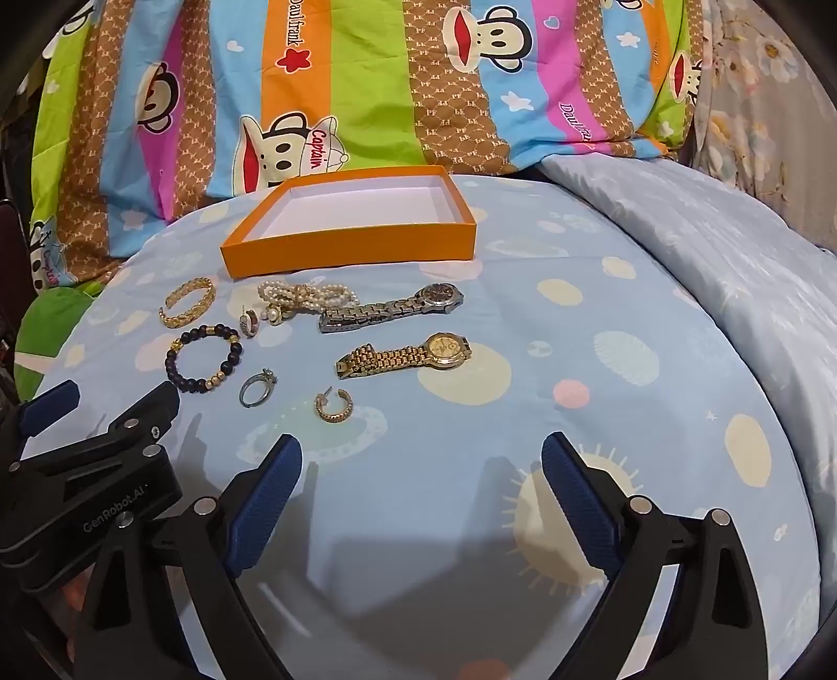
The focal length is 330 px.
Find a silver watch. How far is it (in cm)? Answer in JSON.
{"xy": [437, 296], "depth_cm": 20.8}
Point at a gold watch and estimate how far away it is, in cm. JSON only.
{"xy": [445, 350], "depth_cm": 17.6}
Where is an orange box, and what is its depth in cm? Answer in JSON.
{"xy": [382, 213], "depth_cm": 32.6}
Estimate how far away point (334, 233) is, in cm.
22.9
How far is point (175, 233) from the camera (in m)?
0.35
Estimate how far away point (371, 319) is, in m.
0.20
